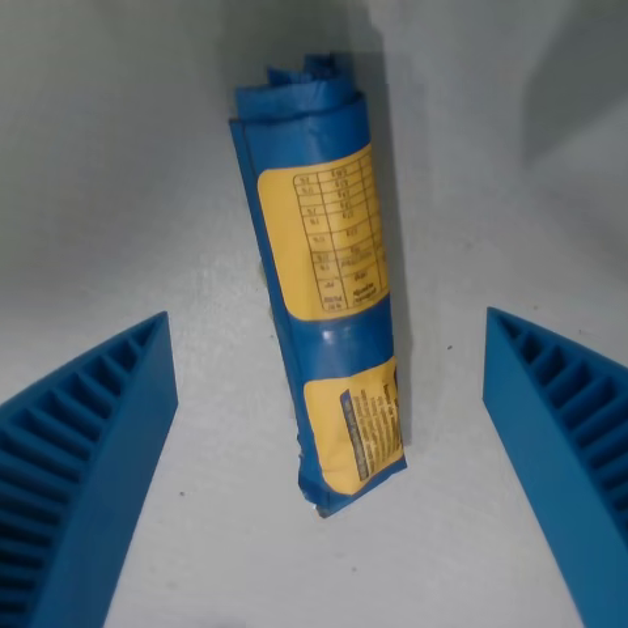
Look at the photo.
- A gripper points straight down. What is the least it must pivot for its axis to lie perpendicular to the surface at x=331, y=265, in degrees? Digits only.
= 5
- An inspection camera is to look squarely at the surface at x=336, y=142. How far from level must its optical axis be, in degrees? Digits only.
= 70
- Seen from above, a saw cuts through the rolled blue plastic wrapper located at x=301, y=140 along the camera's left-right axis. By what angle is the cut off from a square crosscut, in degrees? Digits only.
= 11
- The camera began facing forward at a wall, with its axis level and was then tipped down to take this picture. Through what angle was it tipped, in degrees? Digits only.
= 63
